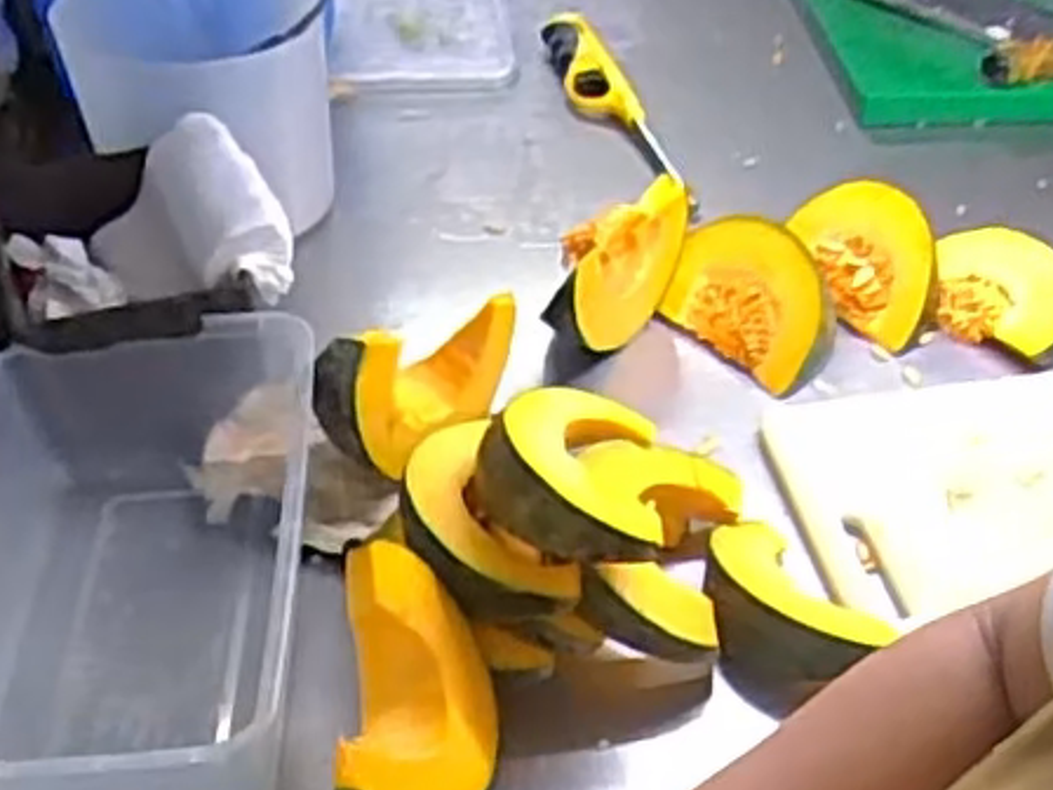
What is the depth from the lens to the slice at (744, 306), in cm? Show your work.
Edge pixels: (682, 247), (825, 345)
True size across the line of sight ≈ 10.5 cm
Apparent size = sqrt((825 - 682)^2 + (345 - 247)^2) = 173 px
Focal length ≈ 1330 px
Distance = focal length * true size / apparent size = 1330 * 10.5 / 173 = 80.7 cm
